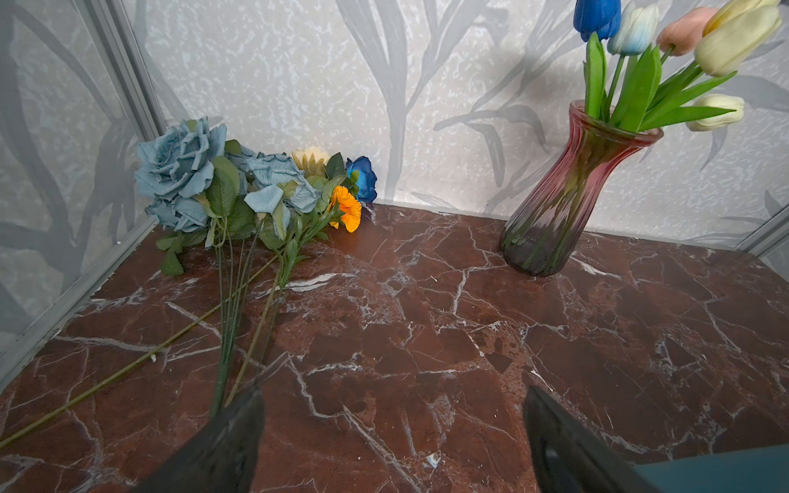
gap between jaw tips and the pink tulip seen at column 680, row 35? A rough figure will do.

43 centimeters

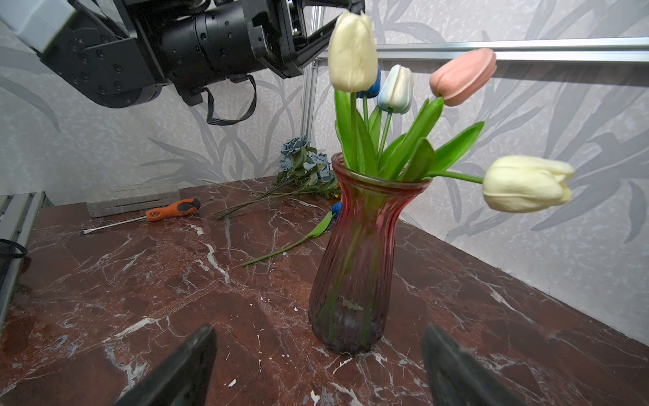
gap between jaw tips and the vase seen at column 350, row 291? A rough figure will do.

16 centimeters

